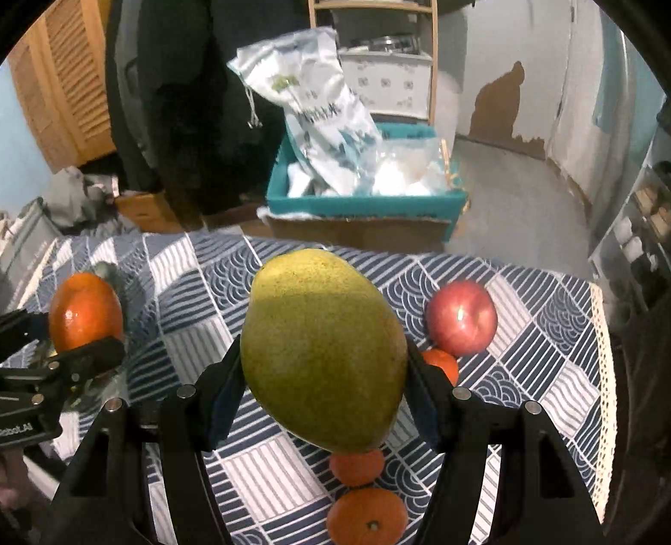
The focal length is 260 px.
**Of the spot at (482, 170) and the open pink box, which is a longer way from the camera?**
No open pink box visible.

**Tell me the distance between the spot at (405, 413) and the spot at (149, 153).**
712 millimetres.

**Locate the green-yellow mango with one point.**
(324, 350)

